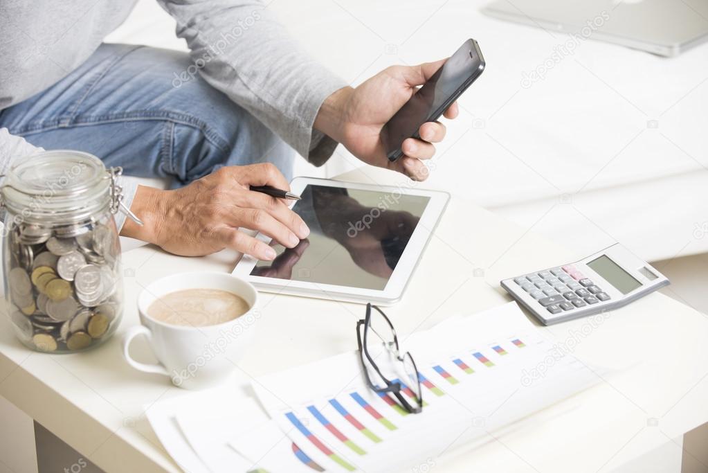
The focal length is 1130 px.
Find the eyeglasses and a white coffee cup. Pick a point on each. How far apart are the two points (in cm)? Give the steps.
Eyeglasses: at (387, 360), depth: about 89.2 cm
White coffee cup: at (194, 342), depth: about 82.8 cm
Difference across the image: about 14.5 cm
Depth difference = 89.2 - 82.8 = 6.4 cm
Distance = sqrt(difference across the image^2 + depth difference^2) = sqrt(14.5^2 + 6.4^2) = 15.8 cm
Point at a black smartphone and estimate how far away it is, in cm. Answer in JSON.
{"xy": [433, 97], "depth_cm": 110.3}
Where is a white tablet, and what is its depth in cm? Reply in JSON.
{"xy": [349, 242], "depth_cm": 105.8}
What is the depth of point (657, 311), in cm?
97.4
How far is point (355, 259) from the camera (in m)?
1.028
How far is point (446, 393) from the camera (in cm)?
86.8
